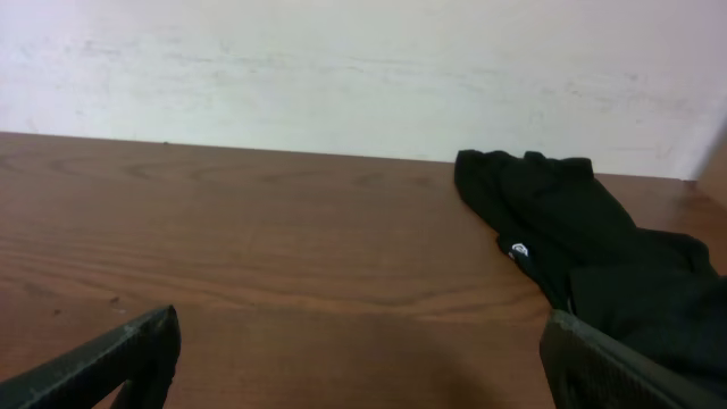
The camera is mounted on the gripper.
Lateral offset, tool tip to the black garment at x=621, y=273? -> right: 9.7 inches
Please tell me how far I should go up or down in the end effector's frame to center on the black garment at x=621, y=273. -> down: 5.2 inches
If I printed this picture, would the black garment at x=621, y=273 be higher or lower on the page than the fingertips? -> higher
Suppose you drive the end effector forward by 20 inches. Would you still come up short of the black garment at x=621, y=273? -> no
